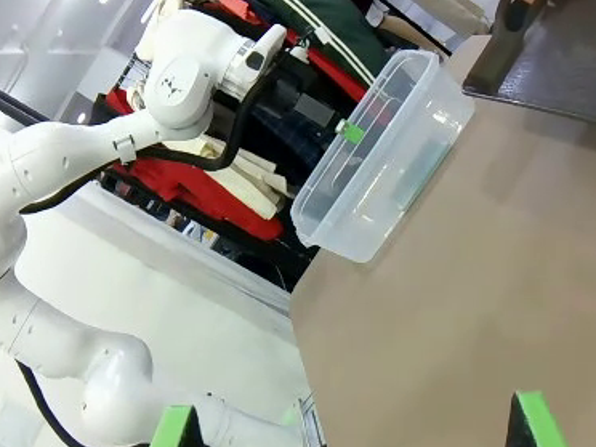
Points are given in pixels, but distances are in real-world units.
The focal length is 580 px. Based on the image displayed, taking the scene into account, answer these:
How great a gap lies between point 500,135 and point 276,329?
1.533 metres

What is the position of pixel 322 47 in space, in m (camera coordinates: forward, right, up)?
(1.845, 0.075, 0.579)

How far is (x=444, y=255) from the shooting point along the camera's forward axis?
66.9cm

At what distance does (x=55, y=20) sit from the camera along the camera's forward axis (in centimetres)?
418.1

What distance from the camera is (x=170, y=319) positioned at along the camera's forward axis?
2009mm

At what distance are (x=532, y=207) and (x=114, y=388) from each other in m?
0.690

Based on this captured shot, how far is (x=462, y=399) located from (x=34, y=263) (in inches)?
69.70

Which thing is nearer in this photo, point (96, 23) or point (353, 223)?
point (353, 223)

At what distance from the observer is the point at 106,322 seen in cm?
198.1

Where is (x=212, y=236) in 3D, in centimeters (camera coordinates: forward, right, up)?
(263.1, -39.3, -5.7)

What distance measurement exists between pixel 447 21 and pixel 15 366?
9.666ft

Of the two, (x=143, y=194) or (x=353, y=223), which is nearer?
(x=353, y=223)

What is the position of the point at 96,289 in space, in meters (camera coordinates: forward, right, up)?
(1.956, -0.712, -0.225)

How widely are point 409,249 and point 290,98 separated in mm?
290

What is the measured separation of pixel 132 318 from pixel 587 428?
182.9cm

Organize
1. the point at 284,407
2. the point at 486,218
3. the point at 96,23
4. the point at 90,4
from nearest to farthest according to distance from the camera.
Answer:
the point at 486,218 → the point at 284,407 → the point at 90,4 → the point at 96,23

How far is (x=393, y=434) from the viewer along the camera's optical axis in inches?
22.14

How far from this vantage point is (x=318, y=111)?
2.904ft

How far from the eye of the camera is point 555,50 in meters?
0.561

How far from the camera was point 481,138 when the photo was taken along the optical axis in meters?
0.743

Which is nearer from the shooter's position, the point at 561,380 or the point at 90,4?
the point at 561,380

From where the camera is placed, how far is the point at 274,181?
207.8cm

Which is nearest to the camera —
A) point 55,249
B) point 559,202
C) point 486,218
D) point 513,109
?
point 559,202
